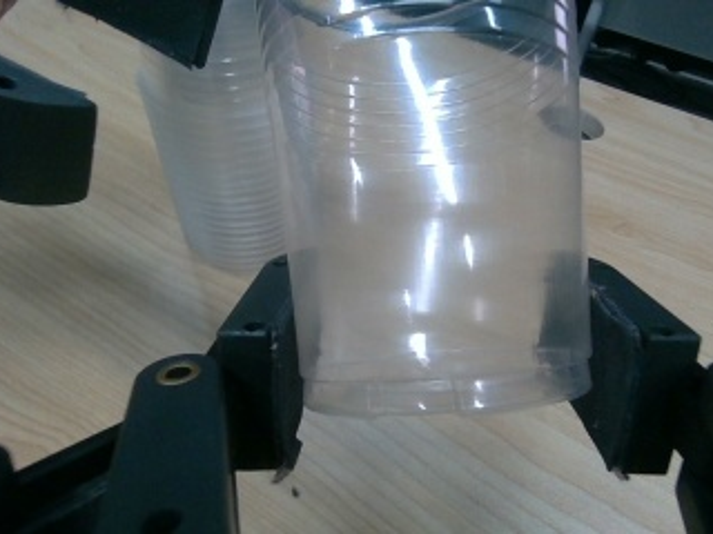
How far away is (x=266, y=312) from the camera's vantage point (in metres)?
0.076

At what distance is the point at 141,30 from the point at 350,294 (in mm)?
110

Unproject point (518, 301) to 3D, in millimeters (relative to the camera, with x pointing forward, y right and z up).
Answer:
(75, 25, -5)

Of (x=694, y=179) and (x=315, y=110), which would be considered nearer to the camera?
(x=315, y=110)

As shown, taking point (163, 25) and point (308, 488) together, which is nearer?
point (163, 25)

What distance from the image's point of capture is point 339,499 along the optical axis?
0.597 feet

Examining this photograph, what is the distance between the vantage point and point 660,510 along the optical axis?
0.600ft

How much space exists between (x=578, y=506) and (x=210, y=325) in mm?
175

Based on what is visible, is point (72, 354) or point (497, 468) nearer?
point (497, 468)

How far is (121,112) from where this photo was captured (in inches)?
13.64

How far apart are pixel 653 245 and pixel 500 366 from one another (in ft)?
0.878

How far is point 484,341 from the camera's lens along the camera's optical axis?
7.3 cm

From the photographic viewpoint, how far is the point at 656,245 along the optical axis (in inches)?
11.22

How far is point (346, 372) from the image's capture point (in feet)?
0.244

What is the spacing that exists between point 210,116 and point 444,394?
16.4 centimetres

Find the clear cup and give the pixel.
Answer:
(426, 201)

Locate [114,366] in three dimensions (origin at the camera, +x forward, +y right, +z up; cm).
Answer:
(21.5, -10.4, -4.3)

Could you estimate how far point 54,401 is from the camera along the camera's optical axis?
203mm
